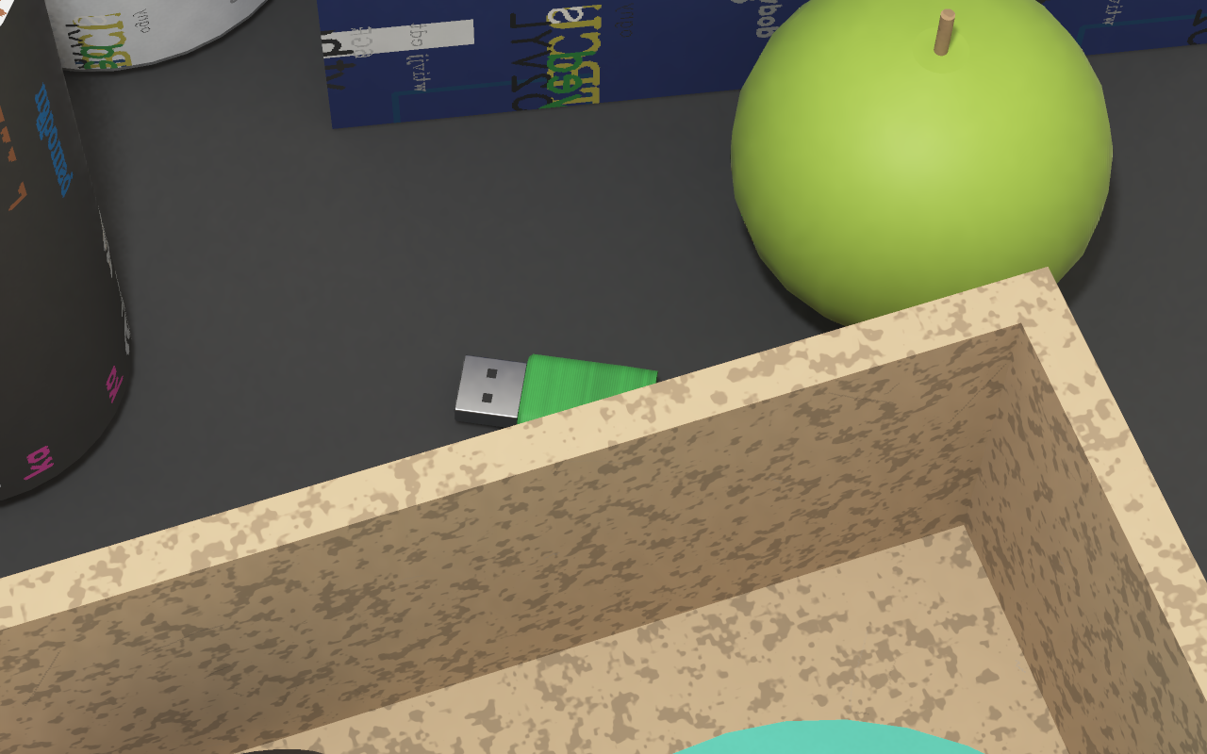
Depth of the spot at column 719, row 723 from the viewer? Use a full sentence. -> The distance from the camera to the spot at column 719, row 723 is 48.6 cm.
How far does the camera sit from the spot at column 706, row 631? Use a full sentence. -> The spot at column 706, row 631 sits 49.5 cm from the camera.
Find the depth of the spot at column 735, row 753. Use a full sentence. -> The photo places the spot at column 735, row 753 at a depth of 38.9 cm.
